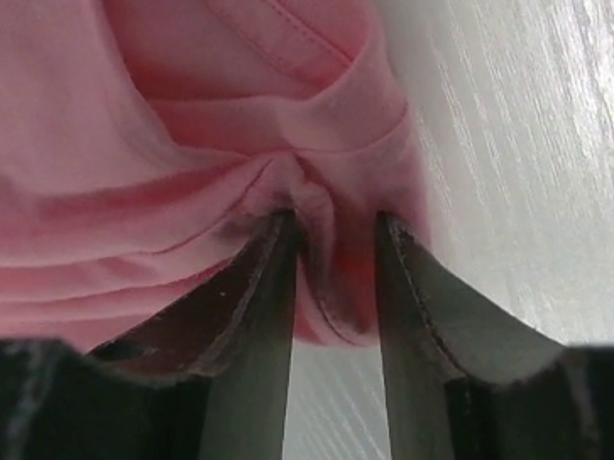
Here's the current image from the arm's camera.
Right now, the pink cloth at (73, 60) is 0.07 m from the gripper tips.
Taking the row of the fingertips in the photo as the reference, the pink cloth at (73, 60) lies above it.
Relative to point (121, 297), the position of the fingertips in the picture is higher.
